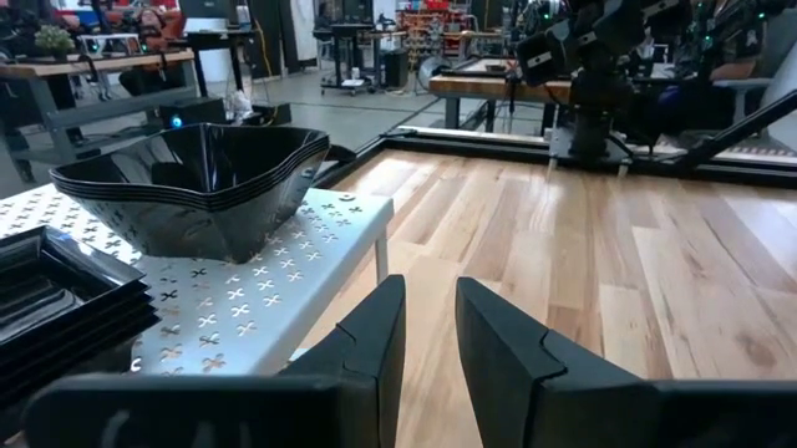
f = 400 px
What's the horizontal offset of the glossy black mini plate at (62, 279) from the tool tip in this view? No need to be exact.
left: 12 centimeters
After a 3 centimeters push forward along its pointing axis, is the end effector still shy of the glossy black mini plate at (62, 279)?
no
